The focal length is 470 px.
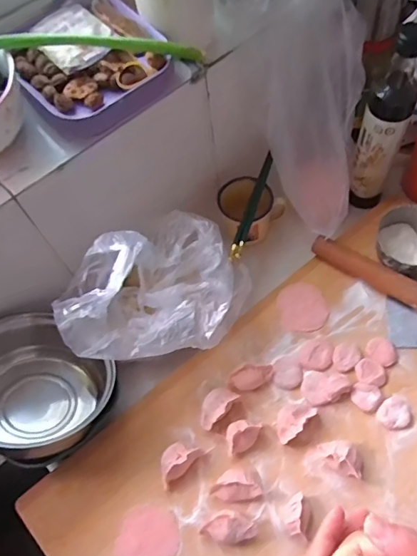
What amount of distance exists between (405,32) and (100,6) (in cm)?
33.1

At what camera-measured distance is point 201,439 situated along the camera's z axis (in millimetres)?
553

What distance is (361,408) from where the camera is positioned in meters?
0.543

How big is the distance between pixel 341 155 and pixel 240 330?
0.861ft

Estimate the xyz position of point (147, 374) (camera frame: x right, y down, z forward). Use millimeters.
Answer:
(-75, 127, 600)

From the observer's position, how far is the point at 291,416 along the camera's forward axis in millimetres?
530

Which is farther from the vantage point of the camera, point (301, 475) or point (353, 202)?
point (353, 202)

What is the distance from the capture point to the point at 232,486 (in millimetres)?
500

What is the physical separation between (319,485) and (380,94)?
46.9cm

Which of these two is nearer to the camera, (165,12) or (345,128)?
(165,12)

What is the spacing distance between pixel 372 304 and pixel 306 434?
20.3cm

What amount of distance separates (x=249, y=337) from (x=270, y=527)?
0.234 meters

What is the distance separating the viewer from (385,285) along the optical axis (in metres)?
0.609

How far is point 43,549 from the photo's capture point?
51.0 centimetres

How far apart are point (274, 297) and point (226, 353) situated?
0.110 m

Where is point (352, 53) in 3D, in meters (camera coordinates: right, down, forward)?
(0.177, -0.265, 0.577)

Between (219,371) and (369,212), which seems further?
(369,212)

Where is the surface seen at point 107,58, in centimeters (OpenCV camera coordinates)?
(-9.9, -22.1, 52.6)

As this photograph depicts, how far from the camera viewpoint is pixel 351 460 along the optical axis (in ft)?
1.641

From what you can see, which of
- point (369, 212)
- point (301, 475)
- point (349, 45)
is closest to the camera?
point (301, 475)

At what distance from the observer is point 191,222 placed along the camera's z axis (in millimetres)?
569

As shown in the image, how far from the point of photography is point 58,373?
1.969 ft

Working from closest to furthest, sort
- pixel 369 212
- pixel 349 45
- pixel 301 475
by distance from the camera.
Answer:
1. pixel 301 475
2. pixel 349 45
3. pixel 369 212
